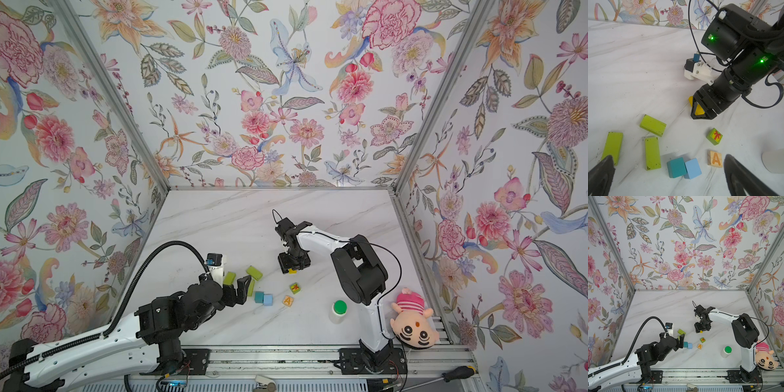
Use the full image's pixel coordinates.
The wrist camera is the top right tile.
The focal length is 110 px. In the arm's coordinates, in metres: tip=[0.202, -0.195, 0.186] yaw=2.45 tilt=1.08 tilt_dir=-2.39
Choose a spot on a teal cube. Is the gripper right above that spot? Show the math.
Teal cube: pixel (676, 167)
Going straight down, the gripper lands at: (648, 173)
Error right in the picture ≈ 0.052 m
Error up in the picture ≈ 0.008 m
Picture right, in the arm's axes = (cos(yaw), sin(yaw)) = (cos(2.45), sin(2.45)) = (-0.770, 0.638)
Picture up, in the arm's axes = (-sin(yaw), cos(yaw)) = (-0.638, -0.770)
Move = error right * picture right + error up * picture up = 0.052 * (-0.770, 0.638) + 0.008 * (-0.638, -0.770) = (-0.045, 0.027) m
Goal = tip + move = (0.202, -0.195) + (-0.045, 0.027) = (0.157, -0.168) m
Length of the move = sqrt((-0.045)^2 + 0.027^2) = 0.052 m
Lined up (within 0.02 m)? 0.052 >= 0.02, so no
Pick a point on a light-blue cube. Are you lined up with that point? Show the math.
Light-blue cube: pixel (692, 168)
Going straight down, the gripper lands at: (648, 173)
Error right in the picture ≈ 0.088 m
Error up in the picture ≈ 0.007 m
Picture right, in the arm's axes = (cos(yaw), sin(yaw)) = (cos(2.45), sin(2.45)) = (-0.770, 0.638)
Picture up, in the arm's axes = (-sin(yaw), cos(yaw)) = (-0.638, -0.770)
Move = error right * picture right + error up * picture up = 0.088 * (-0.770, 0.638) + 0.007 * (-0.638, -0.770) = (-0.072, 0.051) m
Goal = tip + move = (0.202, -0.195) + (-0.072, 0.051) = (0.130, -0.144) m
Length of the move = sqrt((-0.072)^2 + 0.051^2) = 0.088 m
Lined up (within 0.02 m)? 0.088 >= 0.02, so no
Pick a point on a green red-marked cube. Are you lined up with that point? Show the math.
Green red-marked cube: pixel (714, 136)
Going straight down, the gripper lands at: (648, 173)
Error right in the picture ≈ 0.162 m
Error up in the picture ≈ 0.074 m
Picture right, in the arm's axes = (cos(yaw), sin(yaw)) = (cos(2.45), sin(2.45)) = (-0.770, 0.638)
Picture up, in the arm's axes = (-sin(yaw), cos(yaw)) = (-0.638, -0.770)
Move = error right * picture right + error up * picture up = 0.162 * (-0.770, 0.638) + 0.074 * (-0.638, -0.770) = (-0.172, 0.046) m
Goal = tip + move = (0.202, -0.195) + (-0.172, 0.046) = (0.030, -0.149) m
Length of the move = sqrt((-0.172)^2 + 0.046^2) = 0.178 m
Lined up (within 0.02 m)? 0.178 >= 0.02, so no
